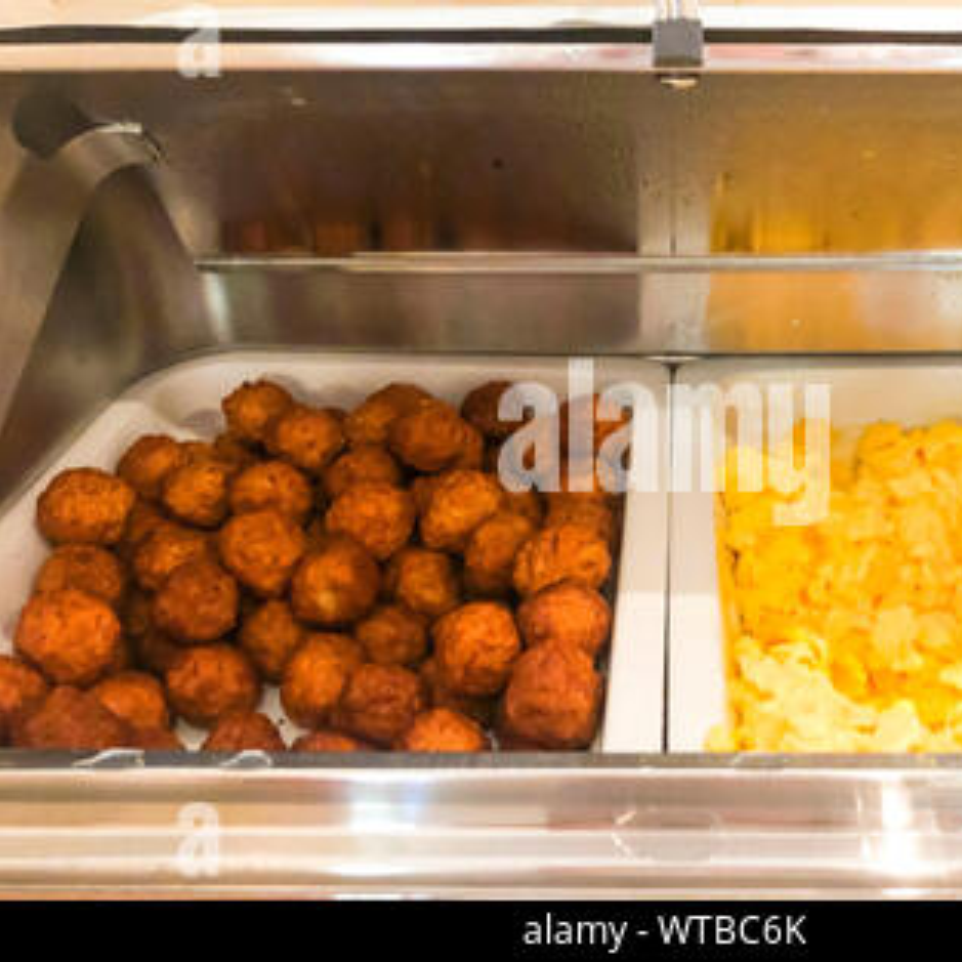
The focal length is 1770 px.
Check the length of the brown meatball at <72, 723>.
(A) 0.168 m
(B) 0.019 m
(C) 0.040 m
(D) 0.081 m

(C) 0.040 m

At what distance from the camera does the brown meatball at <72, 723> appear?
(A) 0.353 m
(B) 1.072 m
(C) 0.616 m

(C) 0.616 m

